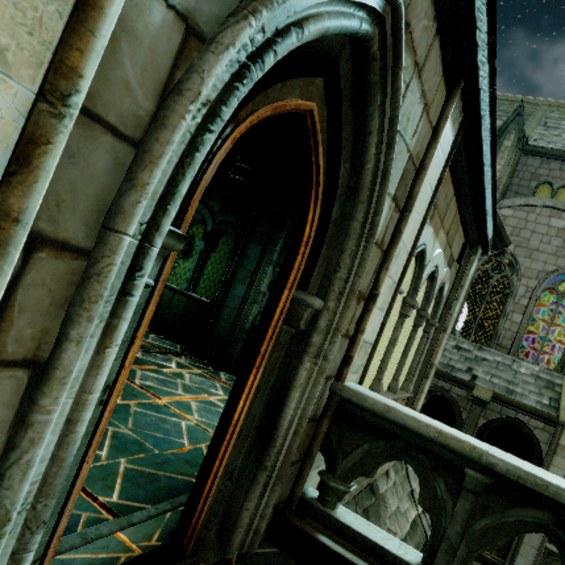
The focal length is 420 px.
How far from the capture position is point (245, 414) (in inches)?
107

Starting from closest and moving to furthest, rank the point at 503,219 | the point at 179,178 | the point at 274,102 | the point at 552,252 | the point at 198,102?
the point at 198,102 < the point at 179,178 < the point at 274,102 < the point at 552,252 < the point at 503,219

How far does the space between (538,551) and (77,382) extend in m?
16.7

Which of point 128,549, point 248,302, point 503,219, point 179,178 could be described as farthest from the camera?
point 503,219

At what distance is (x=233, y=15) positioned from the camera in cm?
141

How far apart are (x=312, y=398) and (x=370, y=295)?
94 cm

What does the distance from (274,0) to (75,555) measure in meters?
2.82

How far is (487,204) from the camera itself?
570 centimetres

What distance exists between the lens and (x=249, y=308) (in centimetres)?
899

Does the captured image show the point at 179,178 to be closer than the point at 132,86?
No

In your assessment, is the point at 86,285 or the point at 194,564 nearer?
the point at 86,285

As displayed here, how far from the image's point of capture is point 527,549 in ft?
41.3

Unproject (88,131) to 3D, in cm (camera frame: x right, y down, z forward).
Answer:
(-49, -38, 117)

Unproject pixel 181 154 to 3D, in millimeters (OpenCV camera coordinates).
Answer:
(-326, -418, 1472)

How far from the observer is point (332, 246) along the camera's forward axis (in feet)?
9.39

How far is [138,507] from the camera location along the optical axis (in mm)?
3206

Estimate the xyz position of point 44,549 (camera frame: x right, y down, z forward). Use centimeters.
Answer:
(-93, 106, 172)

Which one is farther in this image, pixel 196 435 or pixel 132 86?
pixel 196 435

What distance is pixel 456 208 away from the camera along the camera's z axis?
5440 mm

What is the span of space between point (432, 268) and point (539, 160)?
69.4 feet

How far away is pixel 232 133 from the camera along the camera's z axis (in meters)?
1.84

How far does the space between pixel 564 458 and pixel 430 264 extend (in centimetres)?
1251

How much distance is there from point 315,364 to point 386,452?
945 mm
